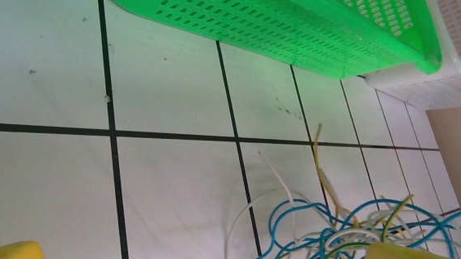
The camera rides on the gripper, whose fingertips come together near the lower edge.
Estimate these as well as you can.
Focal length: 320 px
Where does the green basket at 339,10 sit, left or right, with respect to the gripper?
Right
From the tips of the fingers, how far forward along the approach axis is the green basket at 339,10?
0.131 meters
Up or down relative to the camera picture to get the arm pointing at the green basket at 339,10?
Up
